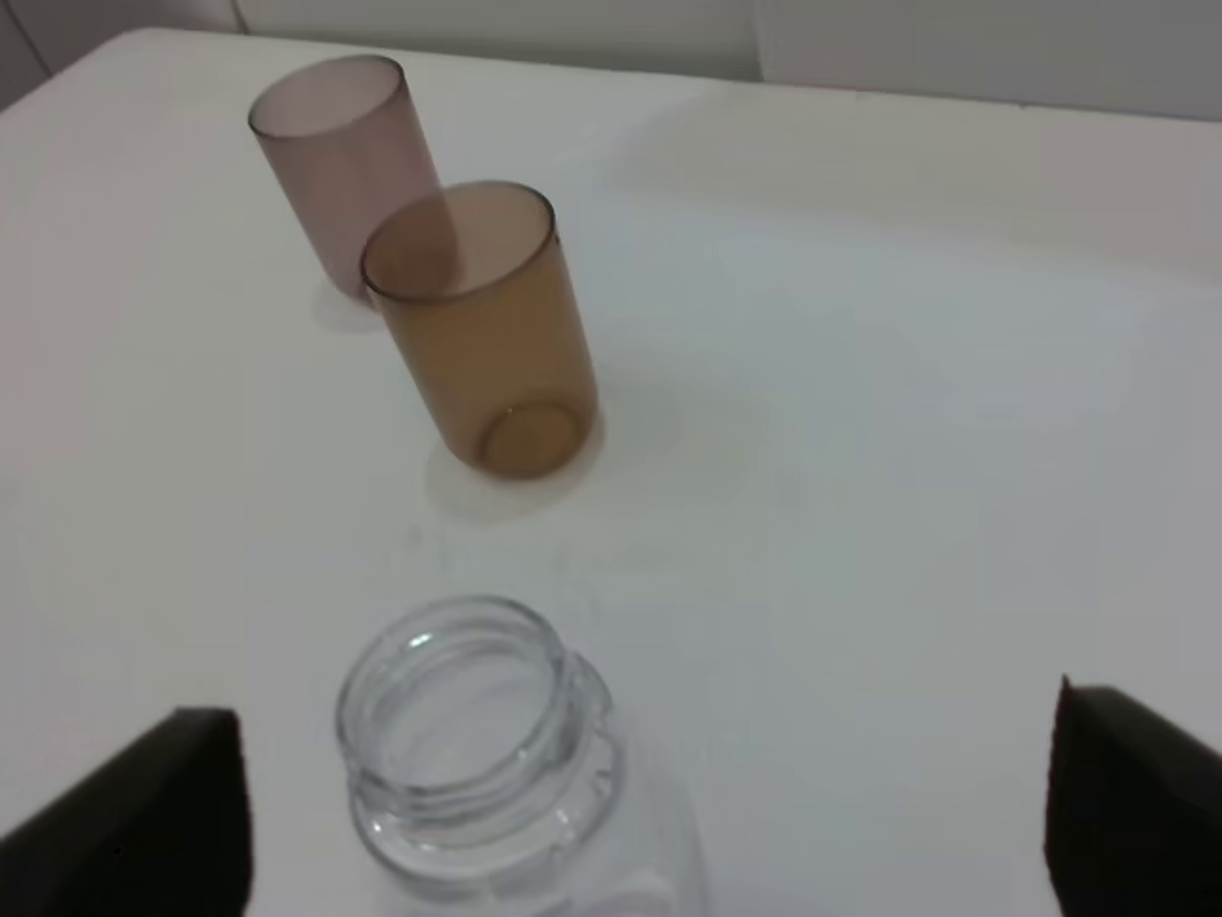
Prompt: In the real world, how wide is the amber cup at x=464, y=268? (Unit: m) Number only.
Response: 0.062

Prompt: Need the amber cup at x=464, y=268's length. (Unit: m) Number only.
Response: 0.106

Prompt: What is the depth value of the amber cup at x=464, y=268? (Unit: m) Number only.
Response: 0.417

